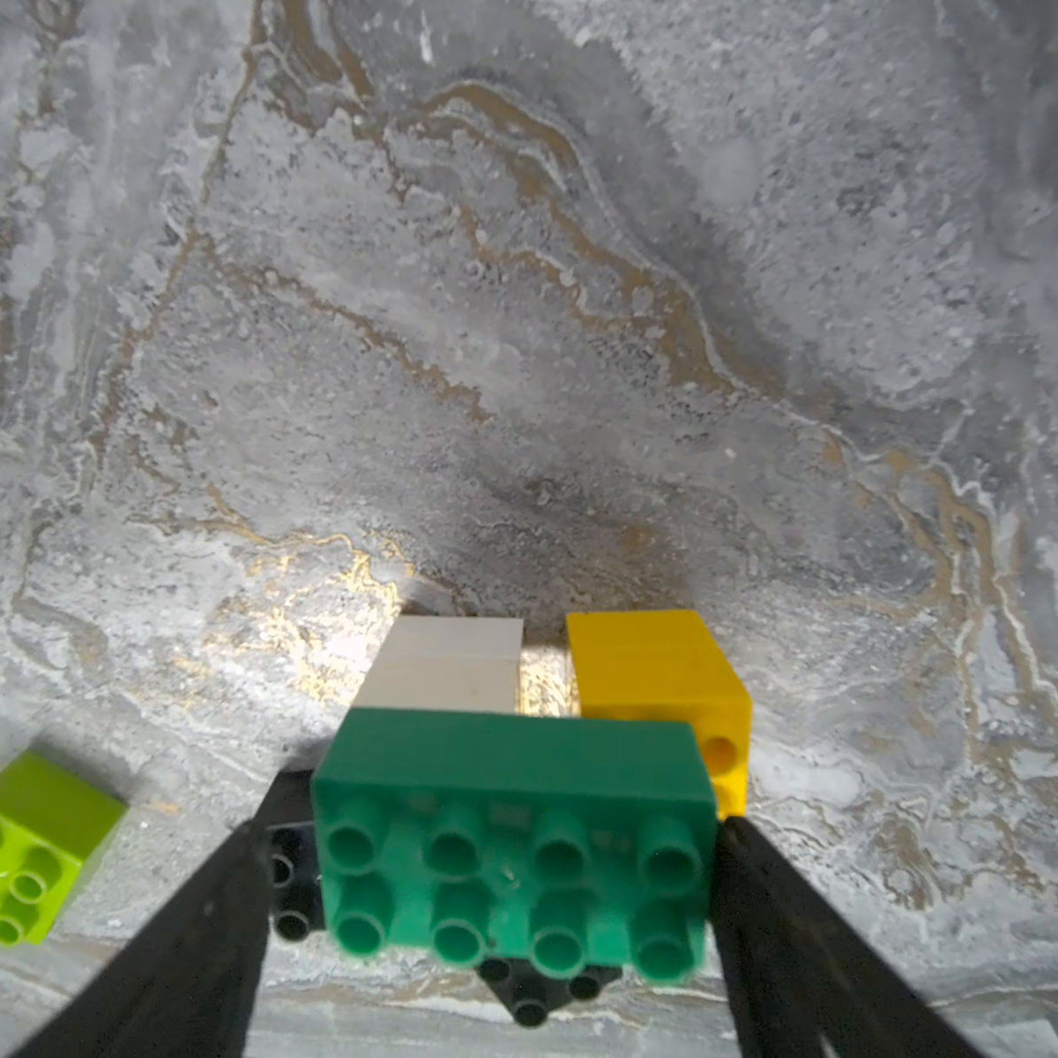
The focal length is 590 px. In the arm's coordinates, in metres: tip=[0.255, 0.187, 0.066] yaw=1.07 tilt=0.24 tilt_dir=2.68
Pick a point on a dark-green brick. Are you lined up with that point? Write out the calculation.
Dark-green brick: at (510, 824)
Where the gripper would land: (502, 854)
Offset right in the image ~ 0.001 m
Offset up in the image ~ 0.009 m
Image right, in the arm's axes = (cos(yaw), sin(yaw)) = (cos(1.07), sin(1.07)) = (0.480, 0.877)
Image up, in the arm's axes = (-sin(yaw), cos(yaw)) = (-0.877, 0.480)
Move = offset right * image right + offset up * image up = 0.001 * (0.480, 0.877) + 0.009 * (-0.877, 0.480) = (-0.007, 0.005) m
New position = tip + move = (0.255, 0.187) + (-0.007, 0.005) = (0.248, 0.192) m
Distance to move = sqrt((-0.007)**2 + 0.005**2) = 0.009 m
Lined up (within 0.02 m)? 0.009 < 0.02, so yes
